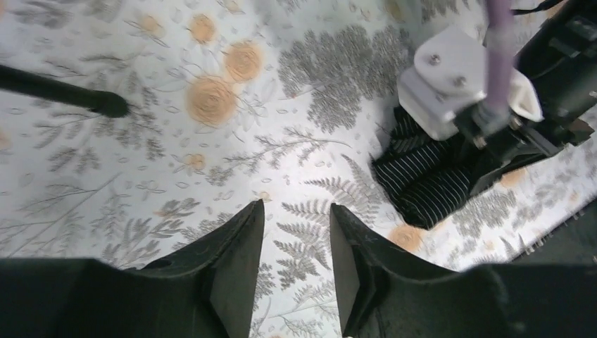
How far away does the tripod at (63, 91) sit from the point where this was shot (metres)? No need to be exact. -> 0.18
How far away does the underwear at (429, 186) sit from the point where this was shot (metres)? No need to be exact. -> 0.28
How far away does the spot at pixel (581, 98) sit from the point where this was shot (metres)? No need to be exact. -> 0.18
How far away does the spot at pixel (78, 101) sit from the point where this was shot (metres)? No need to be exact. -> 0.19
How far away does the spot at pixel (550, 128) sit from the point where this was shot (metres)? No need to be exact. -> 0.18
